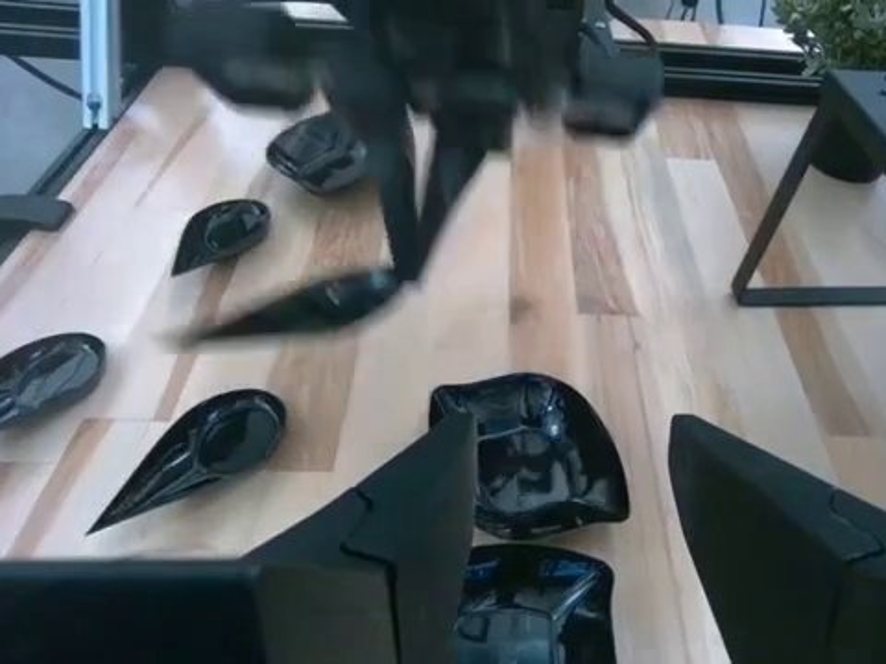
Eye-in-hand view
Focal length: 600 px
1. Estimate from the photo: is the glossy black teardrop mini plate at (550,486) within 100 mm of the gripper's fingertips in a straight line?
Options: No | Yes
No
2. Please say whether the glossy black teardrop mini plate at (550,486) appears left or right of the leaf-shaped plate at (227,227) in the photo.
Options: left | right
right
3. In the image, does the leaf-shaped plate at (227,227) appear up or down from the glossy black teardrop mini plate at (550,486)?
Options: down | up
up
